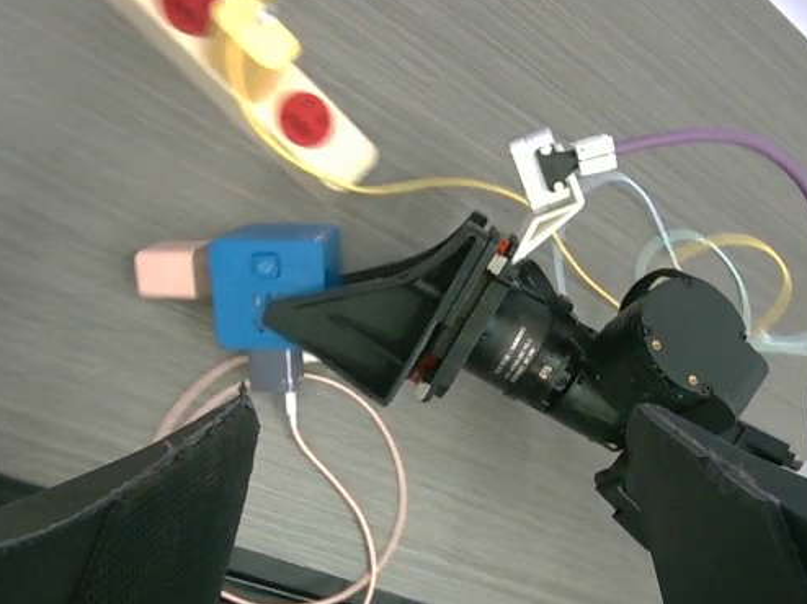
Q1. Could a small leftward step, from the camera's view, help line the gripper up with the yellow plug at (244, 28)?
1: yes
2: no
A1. 1

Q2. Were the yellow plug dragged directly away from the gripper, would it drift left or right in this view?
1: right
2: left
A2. 2

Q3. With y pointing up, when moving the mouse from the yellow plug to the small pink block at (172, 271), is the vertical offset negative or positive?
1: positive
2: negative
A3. 2

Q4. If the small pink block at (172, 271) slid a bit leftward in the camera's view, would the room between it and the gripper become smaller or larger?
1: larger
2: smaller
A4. 1

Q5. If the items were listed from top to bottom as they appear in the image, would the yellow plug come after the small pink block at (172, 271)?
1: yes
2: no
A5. 2

